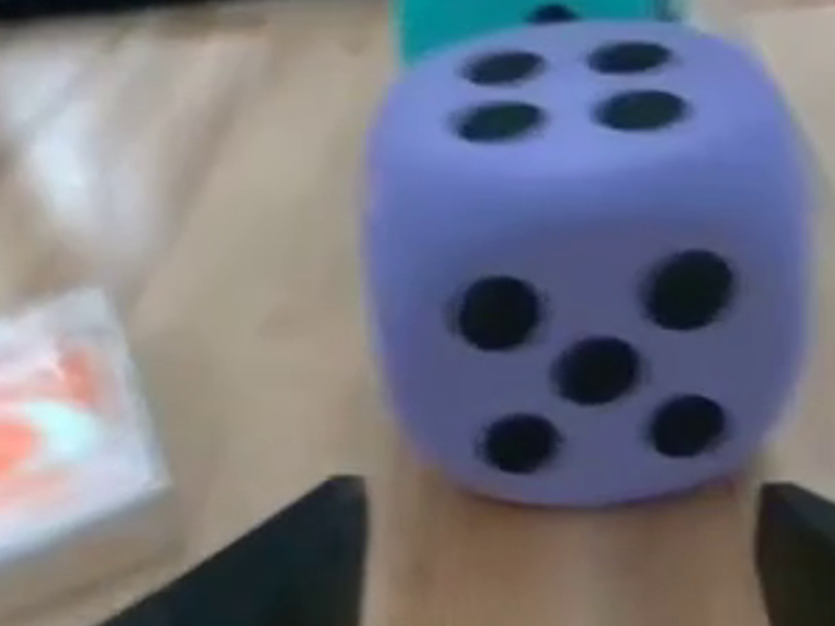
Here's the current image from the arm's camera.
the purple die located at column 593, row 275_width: 7.9 cm.
